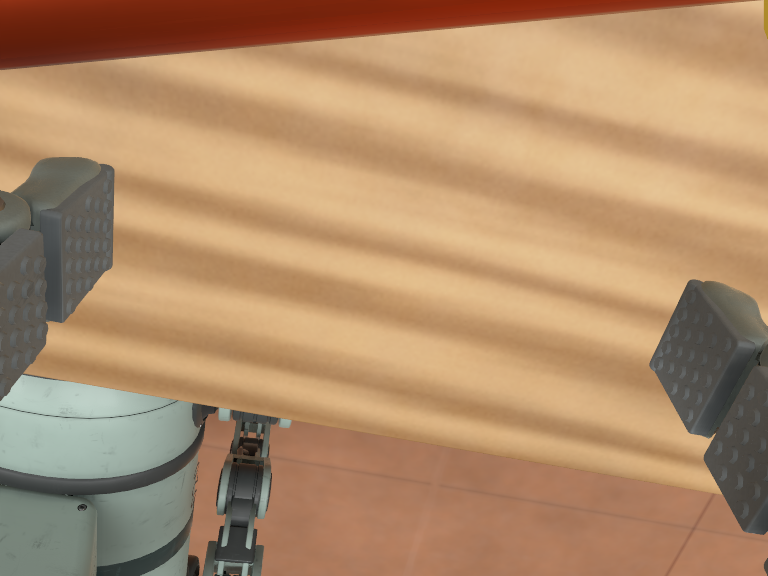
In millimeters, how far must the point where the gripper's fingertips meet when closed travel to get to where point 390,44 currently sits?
251

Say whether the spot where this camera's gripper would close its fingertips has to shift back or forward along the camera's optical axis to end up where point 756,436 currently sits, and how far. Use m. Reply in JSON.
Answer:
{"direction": "back", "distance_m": 0.031}

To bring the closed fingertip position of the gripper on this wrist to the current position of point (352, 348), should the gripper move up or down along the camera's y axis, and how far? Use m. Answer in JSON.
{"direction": "down", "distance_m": 0.042}

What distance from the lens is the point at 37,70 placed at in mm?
381

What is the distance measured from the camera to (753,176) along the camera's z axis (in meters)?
0.399

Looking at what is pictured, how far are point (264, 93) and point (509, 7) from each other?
1.082ft

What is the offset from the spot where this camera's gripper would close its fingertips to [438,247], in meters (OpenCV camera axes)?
(0.029, -0.020, 0.275)

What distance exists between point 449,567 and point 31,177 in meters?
1.715

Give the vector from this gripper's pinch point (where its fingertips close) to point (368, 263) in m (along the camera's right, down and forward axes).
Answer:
(-0.013, -0.011, 0.281)

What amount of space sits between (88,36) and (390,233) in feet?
1.149

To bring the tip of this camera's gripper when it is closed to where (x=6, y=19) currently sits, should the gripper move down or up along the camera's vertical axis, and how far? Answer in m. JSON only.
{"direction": "up", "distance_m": 0.022}

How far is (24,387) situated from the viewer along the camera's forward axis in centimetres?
63.5

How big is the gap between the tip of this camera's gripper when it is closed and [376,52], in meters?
0.251

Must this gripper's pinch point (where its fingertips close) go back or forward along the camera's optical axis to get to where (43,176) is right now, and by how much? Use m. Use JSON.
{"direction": "back", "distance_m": 0.021}

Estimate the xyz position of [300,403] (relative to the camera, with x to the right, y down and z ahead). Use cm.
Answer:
(-5.6, 7.7, 48.4)

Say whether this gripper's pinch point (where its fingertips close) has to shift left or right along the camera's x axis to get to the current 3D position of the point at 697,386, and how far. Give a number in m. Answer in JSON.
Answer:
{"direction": "right", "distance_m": 0.057}

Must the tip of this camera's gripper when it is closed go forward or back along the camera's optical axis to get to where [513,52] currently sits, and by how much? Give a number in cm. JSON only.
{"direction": "forward", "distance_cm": 22.0}

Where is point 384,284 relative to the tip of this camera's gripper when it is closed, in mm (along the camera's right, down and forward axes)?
(-3, 2, 288)

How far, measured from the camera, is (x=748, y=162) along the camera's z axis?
1.295 feet

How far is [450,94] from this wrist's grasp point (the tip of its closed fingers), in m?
0.253
